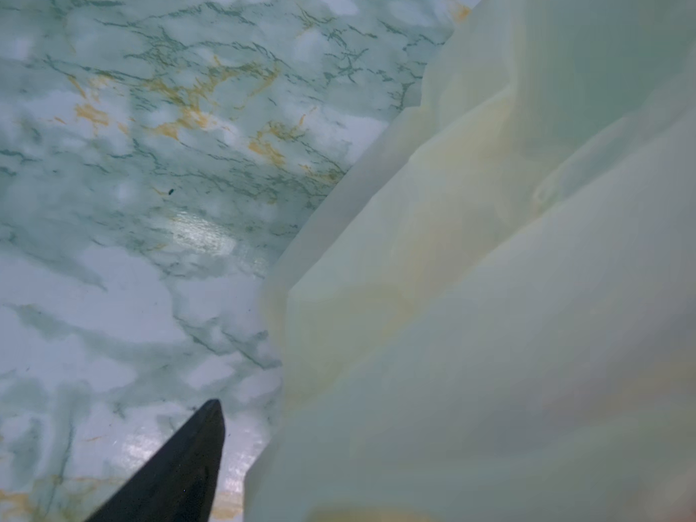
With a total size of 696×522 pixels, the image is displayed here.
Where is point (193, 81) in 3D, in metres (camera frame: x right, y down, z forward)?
(-0.069, -0.075, 0.144)

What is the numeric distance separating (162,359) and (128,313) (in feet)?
0.075

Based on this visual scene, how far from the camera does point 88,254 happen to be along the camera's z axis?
5.49 inches

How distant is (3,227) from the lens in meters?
0.134

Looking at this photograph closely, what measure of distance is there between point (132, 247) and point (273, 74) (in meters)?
0.094

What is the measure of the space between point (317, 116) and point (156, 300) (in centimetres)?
10.4

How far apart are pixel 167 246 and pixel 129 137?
1.82 inches

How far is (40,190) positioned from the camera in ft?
0.443

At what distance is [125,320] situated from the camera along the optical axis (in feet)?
0.470

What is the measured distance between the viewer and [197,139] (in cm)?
14.5

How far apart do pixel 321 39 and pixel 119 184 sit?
0.109 meters

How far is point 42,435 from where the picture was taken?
14.0 centimetres

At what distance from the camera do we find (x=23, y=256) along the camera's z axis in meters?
0.135

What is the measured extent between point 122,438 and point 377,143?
0.160 m

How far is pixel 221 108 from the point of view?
0.146 meters

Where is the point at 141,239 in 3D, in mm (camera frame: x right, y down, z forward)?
(-87, -9, 143)

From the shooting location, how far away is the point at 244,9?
5.76 inches

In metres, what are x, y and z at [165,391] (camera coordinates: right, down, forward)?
(-0.076, 0.050, 0.147)
